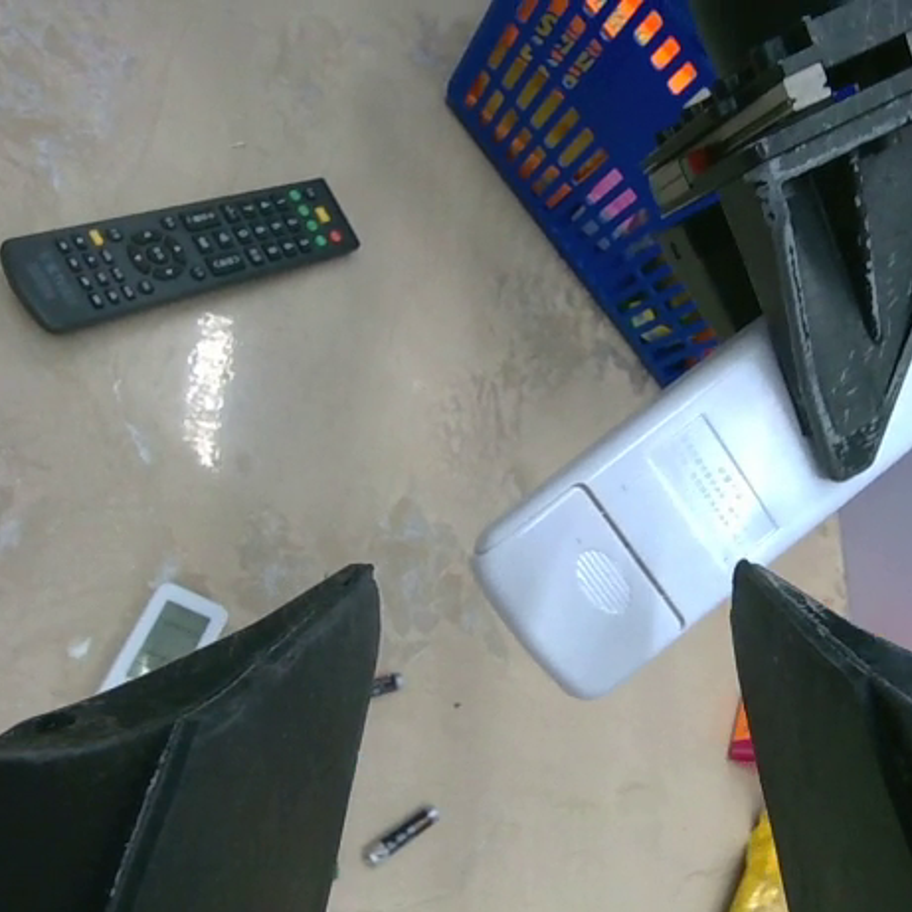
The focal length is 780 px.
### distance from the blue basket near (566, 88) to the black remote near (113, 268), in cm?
About 28.6 centimeters

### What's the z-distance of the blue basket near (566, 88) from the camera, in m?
About 0.486 meters

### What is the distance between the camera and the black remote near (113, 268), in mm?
About 374 millimeters

